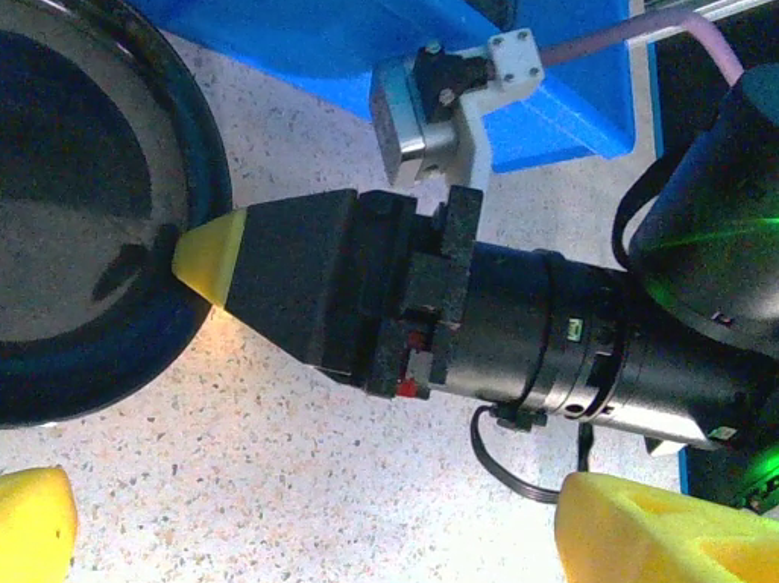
Would tapping the black plate at pixel (20, 143) from the left move it closer to the middle of the image? yes
Want the black plate at pixel (20, 143) closer to the image centre? Push it from which side, right or left? left
